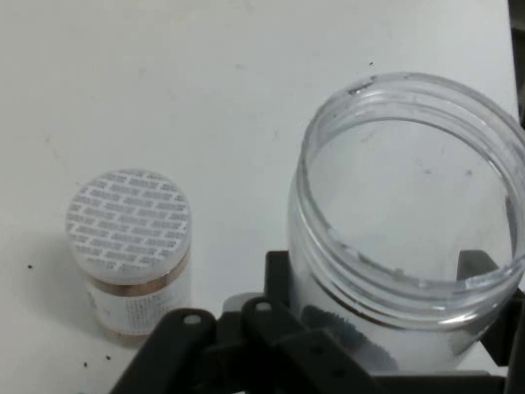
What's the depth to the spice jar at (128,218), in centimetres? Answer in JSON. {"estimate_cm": 31.7}
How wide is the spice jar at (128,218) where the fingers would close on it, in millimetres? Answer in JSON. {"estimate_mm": 59}
